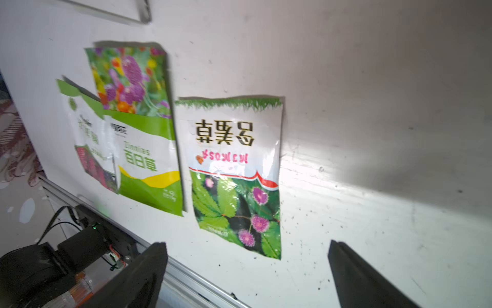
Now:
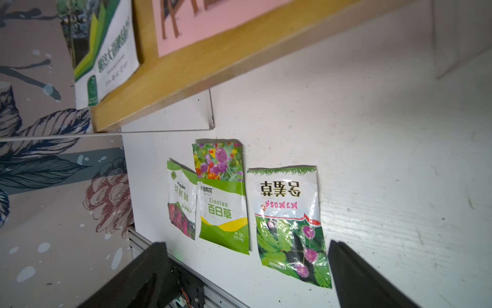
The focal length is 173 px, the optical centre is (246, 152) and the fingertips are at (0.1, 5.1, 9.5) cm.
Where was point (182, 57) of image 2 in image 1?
out of view
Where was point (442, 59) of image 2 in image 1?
out of view
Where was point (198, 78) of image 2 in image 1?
out of view
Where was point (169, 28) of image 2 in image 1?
out of view
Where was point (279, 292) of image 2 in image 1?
[219, 257]
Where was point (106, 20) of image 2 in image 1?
out of view
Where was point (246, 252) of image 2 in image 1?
[180, 214]
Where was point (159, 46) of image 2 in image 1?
out of view
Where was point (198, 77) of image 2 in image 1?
out of view
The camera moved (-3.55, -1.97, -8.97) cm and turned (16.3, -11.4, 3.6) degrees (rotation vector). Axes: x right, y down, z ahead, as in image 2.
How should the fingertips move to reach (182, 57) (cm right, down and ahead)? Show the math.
In image 1: out of view, so can't triangulate
Depth ≈ 8.1 cm
Right of the camera ≈ -3.0 cm
Down from the camera ≈ -4.1 cm
From the fingertips = (right, down, depth) - fingertips = (-3.0, -4.1, 8.1) - (0.1, 5.1, 9.5) = (-3.1, -9.2, -1.4) cm
Would the fingertips close on that exact spot? no
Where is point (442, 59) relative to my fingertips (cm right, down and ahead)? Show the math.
In image 1: out of view, so can't triangulate
Depth ≈ 14.2 cm
Right of the camera ≈ 16.1 cm
Down from the camera ≈ -7.1 cm
From the fingertips = (right, down, depth) - fingertips = (16.1, -7.1, 14.2) - (0.1, 5.1, 9.5) = (16.0, -12.2, 4.7) cm
Would the fingertips close on that exact spot? no
